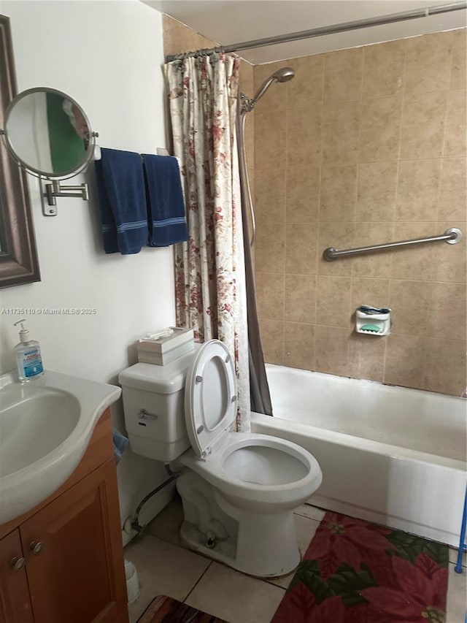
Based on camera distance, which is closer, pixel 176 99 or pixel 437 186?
pixel 176 99

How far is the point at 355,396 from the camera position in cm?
272

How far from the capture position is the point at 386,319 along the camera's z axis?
102 inches

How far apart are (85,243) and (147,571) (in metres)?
1.36

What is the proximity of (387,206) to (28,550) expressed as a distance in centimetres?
230

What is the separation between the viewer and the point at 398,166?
2.45 m

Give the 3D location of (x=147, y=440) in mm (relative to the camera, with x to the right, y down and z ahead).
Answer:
(-350, 525, 1825)

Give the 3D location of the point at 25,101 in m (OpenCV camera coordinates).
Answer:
(-0.61, -0.61, 1.30)

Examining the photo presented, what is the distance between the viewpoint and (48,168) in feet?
4.50

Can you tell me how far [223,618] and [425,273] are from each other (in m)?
1.93

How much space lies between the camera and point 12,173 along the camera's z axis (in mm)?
1348

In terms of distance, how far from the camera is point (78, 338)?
167cm

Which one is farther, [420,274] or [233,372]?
[420,274]

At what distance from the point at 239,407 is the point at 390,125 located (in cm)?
171

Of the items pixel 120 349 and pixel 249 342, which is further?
pixel 249 342

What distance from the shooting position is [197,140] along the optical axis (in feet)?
6.58

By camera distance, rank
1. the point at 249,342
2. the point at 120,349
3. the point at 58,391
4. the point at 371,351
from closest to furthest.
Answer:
the point at 58,391 < the point at 120,349 < the point at 249,342 < the point at 371,351

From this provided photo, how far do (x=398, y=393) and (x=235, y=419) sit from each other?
42.3 inches

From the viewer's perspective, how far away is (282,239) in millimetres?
2852

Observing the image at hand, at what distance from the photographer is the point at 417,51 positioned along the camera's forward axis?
2.29m

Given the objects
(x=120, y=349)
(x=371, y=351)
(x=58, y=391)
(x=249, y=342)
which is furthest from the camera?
(x=371, y=351)

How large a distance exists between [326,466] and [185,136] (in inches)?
65.6

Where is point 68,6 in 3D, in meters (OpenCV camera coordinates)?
(-0.55, -1.02, 1.50)
